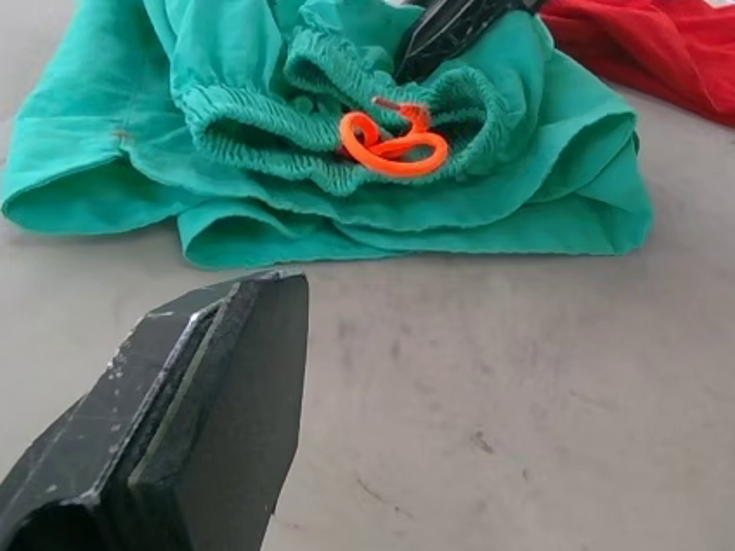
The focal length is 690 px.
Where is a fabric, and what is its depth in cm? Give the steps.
Pixel: (203, 77)
Edges: (21, 110), (610, 90)
Apparent size = sqrt((610 - 21)**2 + (110 - 90)**2) = 589 px
True size ~ 23.6 cm
Distance from the camera = focal length * true size / apparent size = 690 * 23.6 / 589 = 27.6 cm
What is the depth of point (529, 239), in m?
0.289
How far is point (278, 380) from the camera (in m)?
0.083
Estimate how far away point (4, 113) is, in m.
0.295
